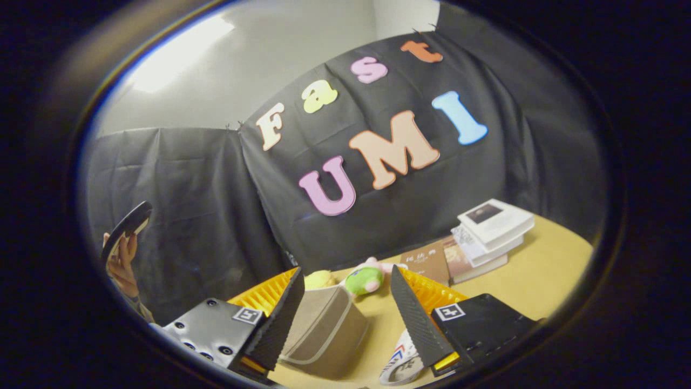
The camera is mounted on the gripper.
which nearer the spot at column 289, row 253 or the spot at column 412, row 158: the spot at column 412, row 158
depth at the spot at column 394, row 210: 890 millimetres
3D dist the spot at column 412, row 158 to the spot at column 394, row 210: 315 millimetres
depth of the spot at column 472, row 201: 713 millimetres
